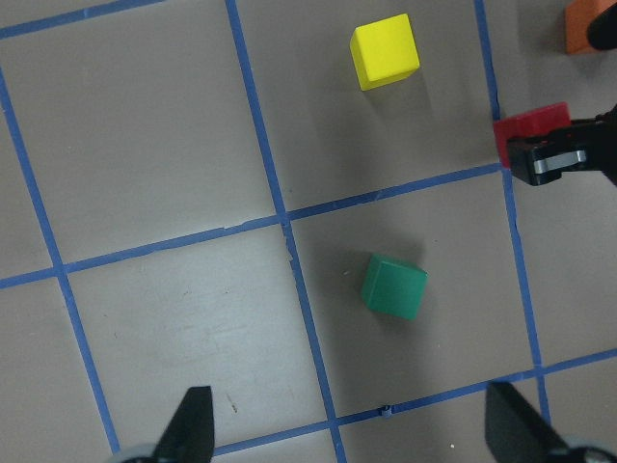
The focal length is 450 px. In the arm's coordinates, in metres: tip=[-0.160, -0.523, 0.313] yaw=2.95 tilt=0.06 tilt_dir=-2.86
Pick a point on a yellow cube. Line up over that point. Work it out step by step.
Yellow cube: at (384, 53)
Spot straight below the gripper: (309, 261)
Gap right in the image ~ 0.070 m
Gap up in the image ~ 0.197 m
Image right, in the arm's axes = (cos(yaw), sin(yaw)) = (cos(2.95), sin(2.95)) = (-0.982, 0.190)
Image up, in the arm's axes = (-sin(yaw), cos(yaw)) = (-0.190, -0.982)
Move = gap right * image right + gap up * image up = 0.070 * (-0.982, 0.190) + 0.197 * (-0.190, -0.982) = (-0.106, -0.180) m
New position = tip + move = (-0.160, -0.523) + (-0.106, -0.180) = (-0.266, -0.703) m
Distance to move = sqrt((-0.106)**2 + (-0.180)**2) = 0.209 m
Already lined up (within 0.02 m)? 0.209 >= 0.02, so no
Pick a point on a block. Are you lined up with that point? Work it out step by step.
Block: at (392, 289)
Spot straight below the gripper: (309, 261)
Gap right in the image ~ 0.079 m
Gap up in the image ~ -0.023 m
Image right, in the arm's axes = (cos(yaw), sin(yaw)) = (cos(2.95), sin(2.95)) = (-0.982, 0.190)
Image up, in the arm's axes = (-sin(yaw), cos(yaw)) = (-0.190, -0.982)
Move = gap right * image right + gap up * image up = 0.079 * (-0.982, 0.190) + (-0.023) * (-0.190, -0.982) = (-0.073, 0.038) m
New position = tip + move = (-0.160, -0.523) + (-0.073, 0.038) = (-0.233, -0.485) m
Distance to move = sqrt((-0.073)**2 + 0.038**2) = 0.082 m
Lined up (within 0.02 m)? 0.082 >= 0.02, so no
